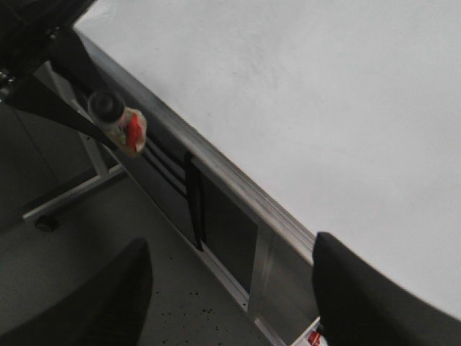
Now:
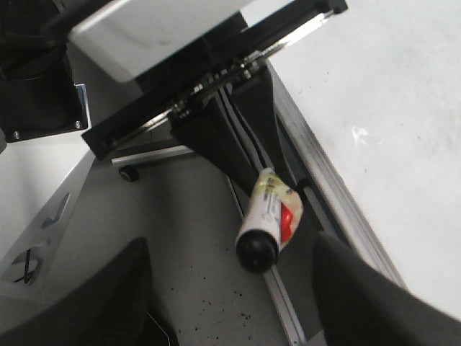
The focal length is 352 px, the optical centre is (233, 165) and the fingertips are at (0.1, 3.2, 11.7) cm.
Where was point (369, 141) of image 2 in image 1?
[203, 90]
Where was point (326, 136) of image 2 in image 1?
[174, 100]
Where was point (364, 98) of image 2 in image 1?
[189, 58]
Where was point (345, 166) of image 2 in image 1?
[194, 117]
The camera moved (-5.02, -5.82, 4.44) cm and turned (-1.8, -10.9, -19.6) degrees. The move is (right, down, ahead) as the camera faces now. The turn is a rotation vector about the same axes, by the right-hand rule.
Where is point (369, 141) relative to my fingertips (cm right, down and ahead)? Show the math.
In image 1: (203, 90)
Lens distortion: small
Without the rotation = (203, 90) rotated by (1.8, 10.9, 19.6) degrees = (298, 83)
Disparity in x = 298 − 369 = -71 px
Pixels from centre = 298 − 233 = 65 px
Depth = (focal length × move right − pixels from centre × move ahead) / disparity = (352 × (-5.02) − 65 × 4.44) / (-71) = (-1767.04 − 288.6) / (-71) = -2055.64 / (-71) = 29.0 cm
Right of the camera = (x − centre x) × depth / focal length = (369 − 233) × 29.0 / 352 = 11.2 cm
Down from the camera = (y − centre y) × depth / focal length = (141 − 165) × 29.0 / 352 = -2.0 cm
Offset = (right, down, depth) − fingertips = (11.2, -2.0, 29.0) − (0.1, 3.2, 11.7) = (11.1, -5.2, 17.3) cm
Would closing now pinch that exact spot? no
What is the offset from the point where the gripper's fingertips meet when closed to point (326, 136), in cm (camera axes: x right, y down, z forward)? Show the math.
In image 1: (174, 100)
Lens distortion: small
Without the rotation = (174, 100) rotated by (1.8, 10.9, 19.6) degrees = (267, 84)
Disparity in x = 267 − 326 = -59 px
Pixels from centre = 267 − 233 = 34 px
Depth = (focal length × move right − pixels from centre × move ahead) / disparity = (352 × (-5.02) − 34 × 4.44) / (-59) = (-1767.04 − 150.96) / (-59) = -1918 / (-59) = 32.5 cm
Right of the camera = (x − centre x) × depth / focal length = (326 − 233) × 32.5 / 352 = 8.6 cm
Down from the camera = (y − centre y) × depth / focal length = (136 − 165) × 32.5 / 352 = -2.7 cm
Offset = (right, down, depth) − fingertips = (8.6, -2.7, 32.5) − (0.1, 3.2, 11.7) = (8.5, -5.9, 20.8) cm
Would closing now pinch that exact spot? no
